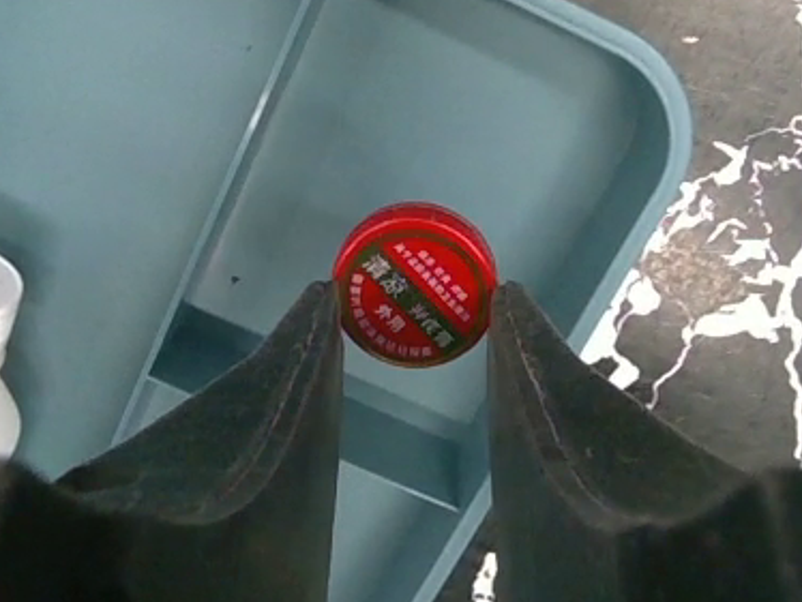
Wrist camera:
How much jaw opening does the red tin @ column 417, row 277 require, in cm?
Close to 2.5 cm.
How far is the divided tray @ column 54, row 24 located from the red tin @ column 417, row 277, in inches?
approx 4.3 in
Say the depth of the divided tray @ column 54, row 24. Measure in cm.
Roughly 19.9 cm.
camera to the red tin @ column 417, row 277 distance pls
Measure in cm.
Roughly 14.3 cm from the viewpoint.
